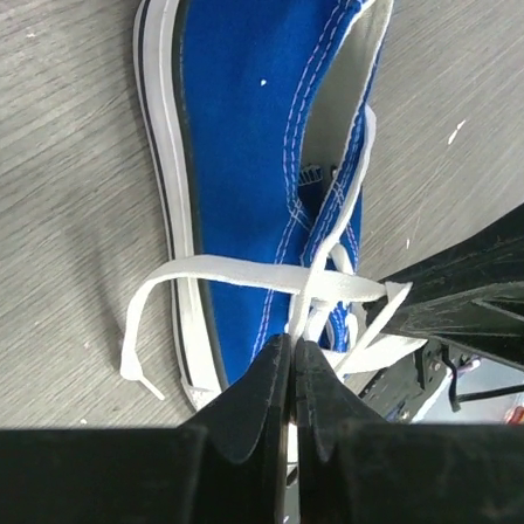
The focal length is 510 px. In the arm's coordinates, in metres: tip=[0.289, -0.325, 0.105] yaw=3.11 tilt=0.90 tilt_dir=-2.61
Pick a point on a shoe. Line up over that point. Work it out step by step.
Shoe: pixel (255, 67)
Going straight down, the gripper lands at: (129, 263)
Offset right in the image ≈ 0.020 m
Offset up in the image ≈ 0.075 m
Image right, in the arm's axes = (cos(yaw), sin(yaw)) = (cos(3.11), sin(3.11)) = (-1.000, 0.032)
Image up, in the arm's axes = (-sin(yaw), cos(yaw)) = (-0.032, -1.000)
Move = offset right × image right + offset up × image up = 0.020 × (-1.000, 0.032) + 0.075 × (-0.032, -1.000) = (-0.022, -0.074) m
Target = tip + move = (0.289, -0.325) + (-0.022, -0.074) = (0.267, -0.399) m
Distance to move = √((-0.022)² + (-0.074)²) = 0.077 m
Lined up before the move (within 0.02 m)? 0.077 ≥ 0.02, so no
